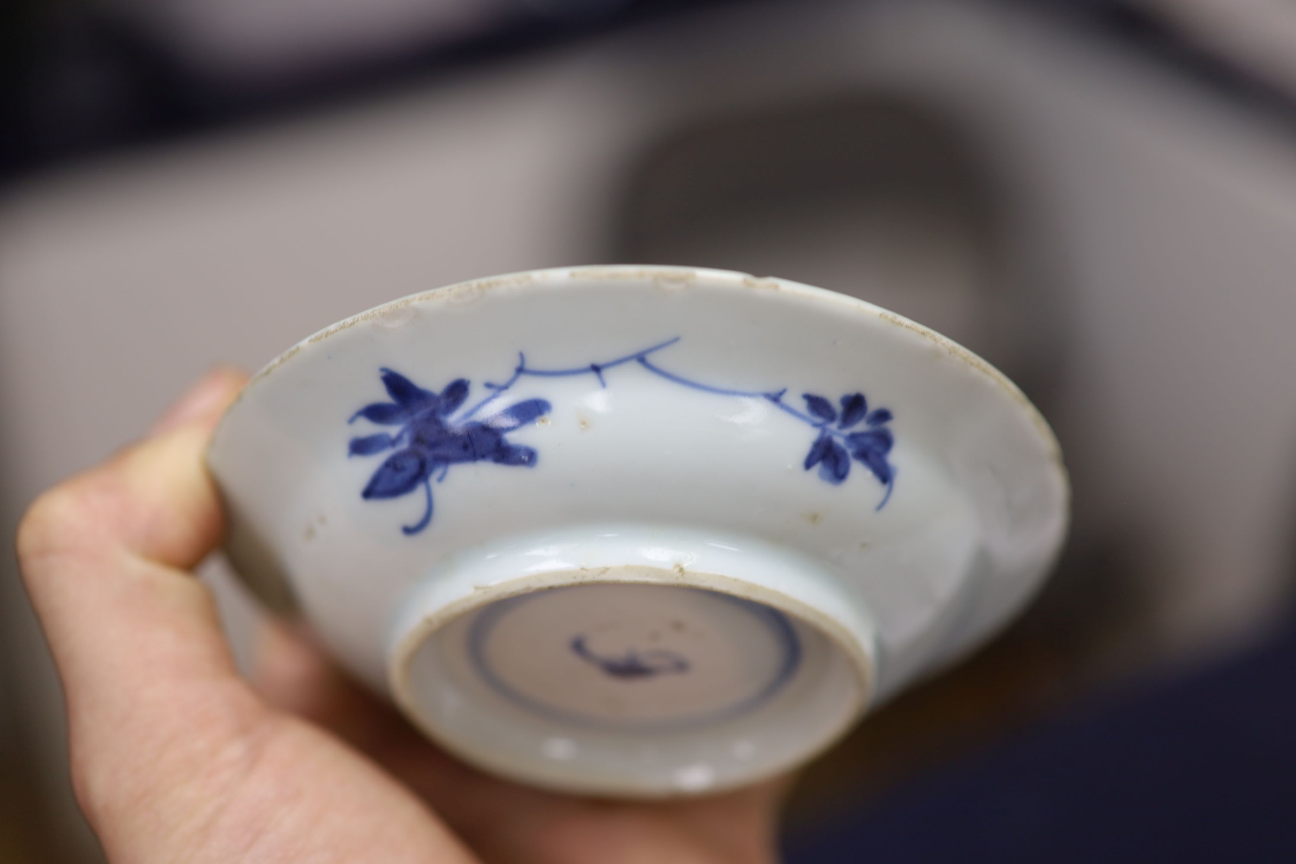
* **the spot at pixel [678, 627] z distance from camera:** 23 cm
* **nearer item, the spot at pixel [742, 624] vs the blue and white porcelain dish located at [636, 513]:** The blue and white porcelain dish located at [636, 513]
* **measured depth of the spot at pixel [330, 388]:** 20 cm
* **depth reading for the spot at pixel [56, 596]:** 24 cm
